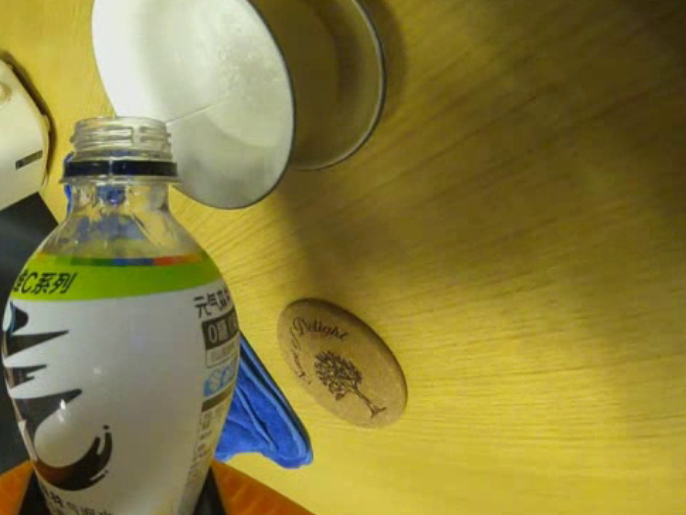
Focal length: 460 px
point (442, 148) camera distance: 155mm
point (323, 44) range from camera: 126mm
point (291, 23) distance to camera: 118mm
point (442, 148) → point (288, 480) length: 459mm
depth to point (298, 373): 307mm
